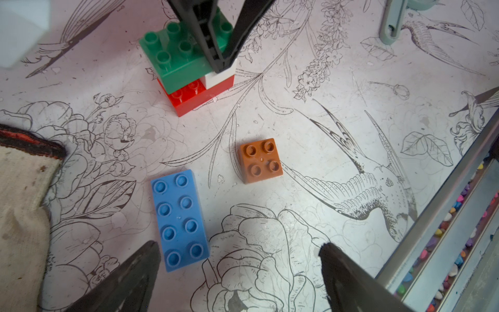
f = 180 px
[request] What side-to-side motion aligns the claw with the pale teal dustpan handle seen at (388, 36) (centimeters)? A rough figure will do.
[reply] Right: 19 cm.
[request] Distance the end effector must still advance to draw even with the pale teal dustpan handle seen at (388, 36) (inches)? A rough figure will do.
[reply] 8 in.
